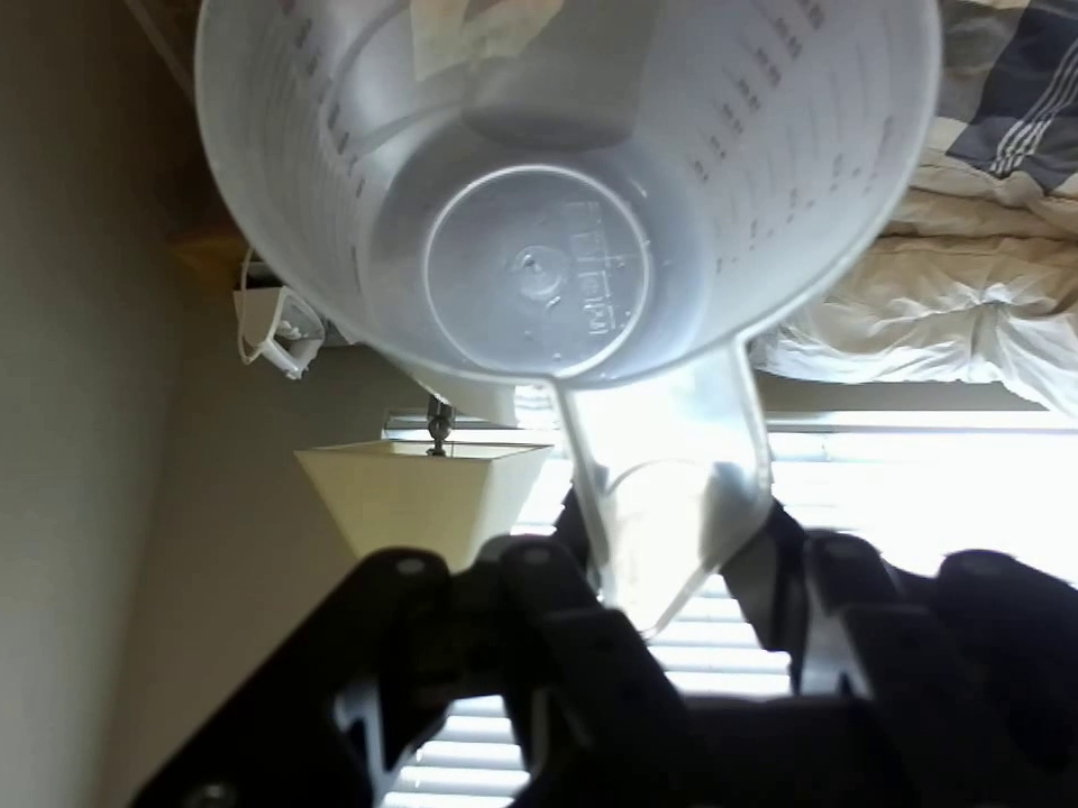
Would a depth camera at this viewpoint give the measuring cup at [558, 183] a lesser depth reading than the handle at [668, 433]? no
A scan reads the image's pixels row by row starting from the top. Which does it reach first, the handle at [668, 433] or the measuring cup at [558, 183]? the measuring cup
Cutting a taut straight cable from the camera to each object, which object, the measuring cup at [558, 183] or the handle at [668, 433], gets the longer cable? the measuring cup
